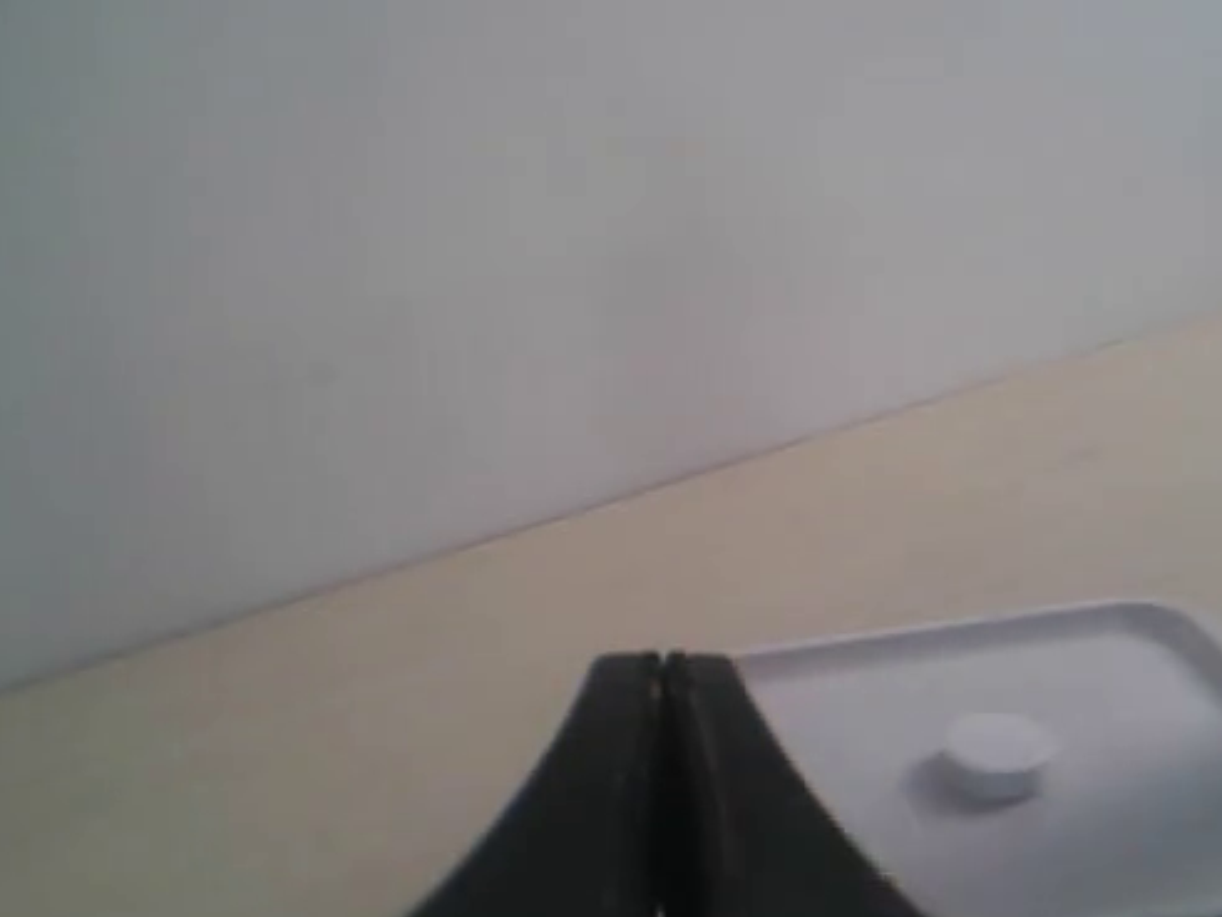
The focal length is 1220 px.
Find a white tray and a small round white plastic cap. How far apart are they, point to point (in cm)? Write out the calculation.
White tray: pixel (1198, 803), depth ≈ 41.8 cm
Small round white plastic cap: pixel (994, 754), depth ≈ 45.9 cm
Difference in the image plane ≈ 5.7 cm
Depth difference = 45.9 − 41.8 = 4.1 cm
Distance = √(difference in the image plane² + depth difference²) = √(5.7² + 4.1²) = 7.0 cm
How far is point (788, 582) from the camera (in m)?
0.631
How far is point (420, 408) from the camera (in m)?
0.655
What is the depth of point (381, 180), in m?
0.605
